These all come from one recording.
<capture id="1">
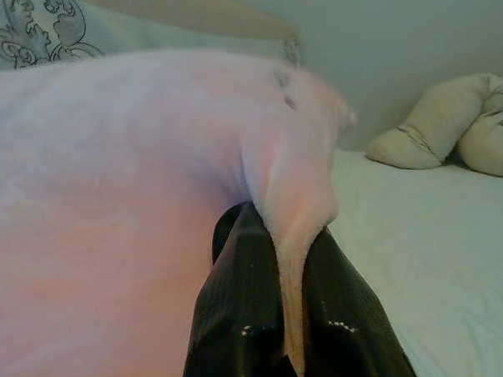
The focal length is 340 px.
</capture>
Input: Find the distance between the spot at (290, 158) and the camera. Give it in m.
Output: 0.089m
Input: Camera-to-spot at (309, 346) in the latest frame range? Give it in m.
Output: 0.061m
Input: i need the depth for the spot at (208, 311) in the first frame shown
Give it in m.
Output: 0.060m
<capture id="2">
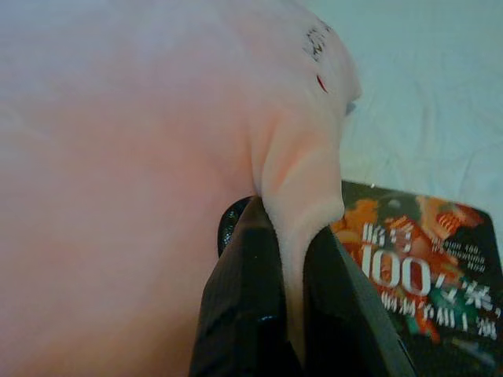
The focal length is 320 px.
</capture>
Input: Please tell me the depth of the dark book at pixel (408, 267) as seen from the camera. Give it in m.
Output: 0.178m
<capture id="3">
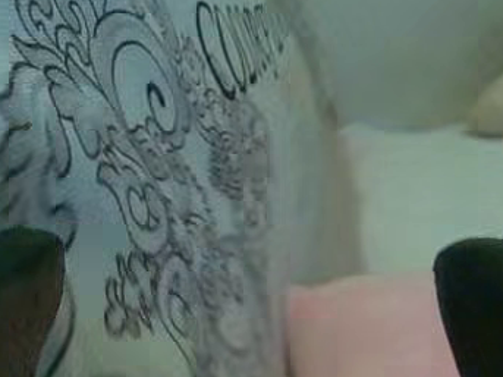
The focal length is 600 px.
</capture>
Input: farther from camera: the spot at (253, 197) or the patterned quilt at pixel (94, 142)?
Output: the spot at (253, 197)
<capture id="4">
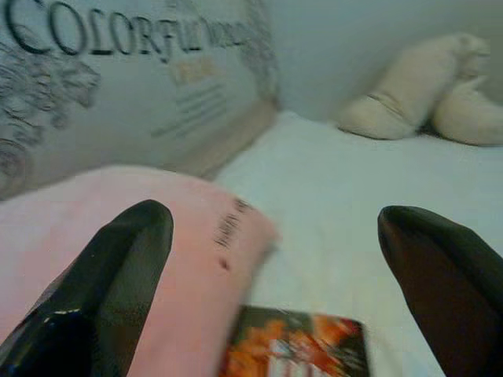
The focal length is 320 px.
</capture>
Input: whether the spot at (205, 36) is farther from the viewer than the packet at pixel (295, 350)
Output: yes
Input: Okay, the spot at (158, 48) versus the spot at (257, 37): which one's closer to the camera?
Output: the spot at (158, 48)
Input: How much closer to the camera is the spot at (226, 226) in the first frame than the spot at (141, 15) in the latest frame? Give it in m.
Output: 0.431m
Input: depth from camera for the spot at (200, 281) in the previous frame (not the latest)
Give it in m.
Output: 0.195m
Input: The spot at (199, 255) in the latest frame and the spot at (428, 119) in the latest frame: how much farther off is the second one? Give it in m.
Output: 0.558m
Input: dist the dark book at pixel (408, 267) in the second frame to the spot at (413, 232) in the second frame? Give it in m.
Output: 0.024m
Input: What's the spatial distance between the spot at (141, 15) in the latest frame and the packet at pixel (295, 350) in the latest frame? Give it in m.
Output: 0.531m
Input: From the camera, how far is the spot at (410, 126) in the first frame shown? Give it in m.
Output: 1.119m
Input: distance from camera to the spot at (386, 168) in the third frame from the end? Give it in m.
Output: 0.233m
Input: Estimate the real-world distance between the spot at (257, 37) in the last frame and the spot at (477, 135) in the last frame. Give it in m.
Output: 0.661m
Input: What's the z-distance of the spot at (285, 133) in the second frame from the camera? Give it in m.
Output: 0.099m
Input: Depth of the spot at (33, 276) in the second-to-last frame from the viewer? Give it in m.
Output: 0.083m
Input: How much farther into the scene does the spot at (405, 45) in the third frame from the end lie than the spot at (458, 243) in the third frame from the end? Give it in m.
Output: 0.164m
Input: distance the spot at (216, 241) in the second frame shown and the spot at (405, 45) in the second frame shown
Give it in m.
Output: 0.351m
